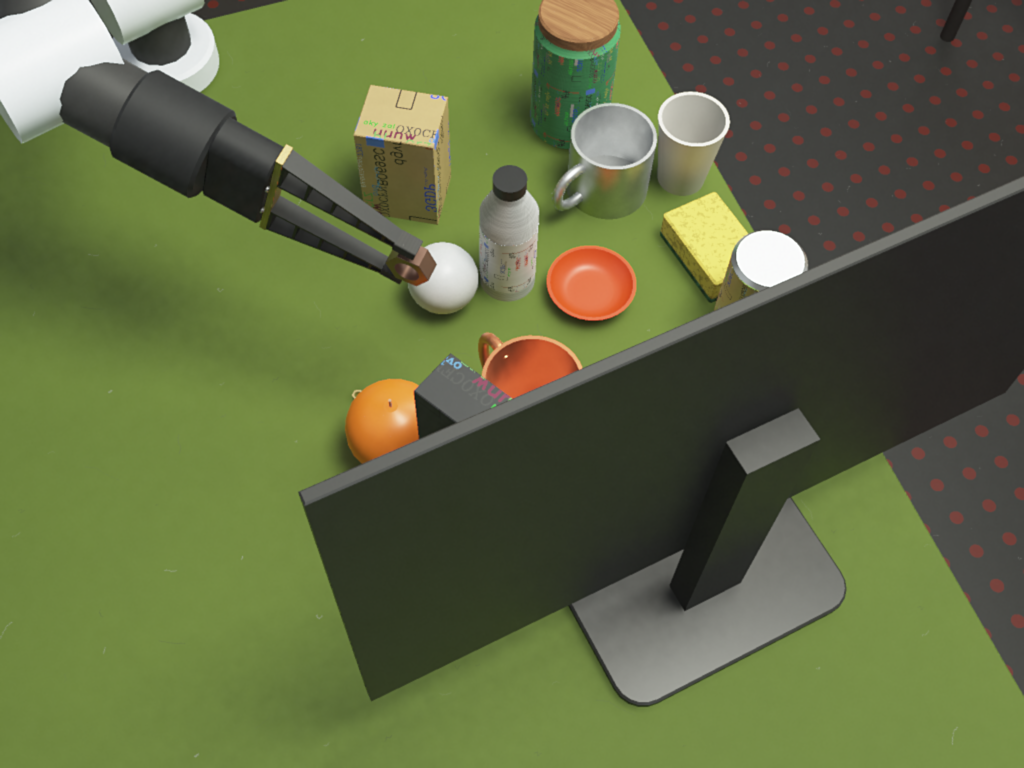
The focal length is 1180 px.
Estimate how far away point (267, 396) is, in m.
1.077
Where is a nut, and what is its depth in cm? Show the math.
Position in the image: (412, 268)
Opposite edges: (391, 253), (432, 273)
Size in pixels = √((432 − 391)² + (273 − 253)²) = 46 px
Physical size ≈ 3.5 cm
Depth = focal length × physical size ÷ size in pixels = 1180 × 3.5 ÷ 46 = 89.8 cm
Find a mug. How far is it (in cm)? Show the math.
Position in the image: (608, 146)
Opposite edges: (595, 217), (617, 104)
Size in pixels = √((617 − 595)² + (217 − 104)²) = 115 px
Physical size ≈ 11.2 cm
Depth = focal length × physical size ÷ size in pixels = 1180 × 11.2 ÷ 115 = 114.9 cm
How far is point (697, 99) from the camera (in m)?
1.152
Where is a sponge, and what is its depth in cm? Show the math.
Position in the image: (703, 240)
Opposite edges: (681, 264), (738, 222)
Size in pixels = √((738 − 681)² + (264 − 222)²) = 71 px
Physical size ≈ 6.8 cm
Depth = focal length × physical size ÷ size in pixels = 1180 × 6.8 ÷ 71 = 113.0 cm
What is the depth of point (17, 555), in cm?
99.8
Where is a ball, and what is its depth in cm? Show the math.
Position in the image: (447, 280)
Opposite edges: (431, 311), (459, 247)
Size in pixels = √((459 − 431)² + (311 − 247)²) = 70 px
Physical size ≈ 6.4 cm
Depth = focal length × physical size ÷ size in pixels = 1180 × 6.4 ÷ 70 = 107.9 cm
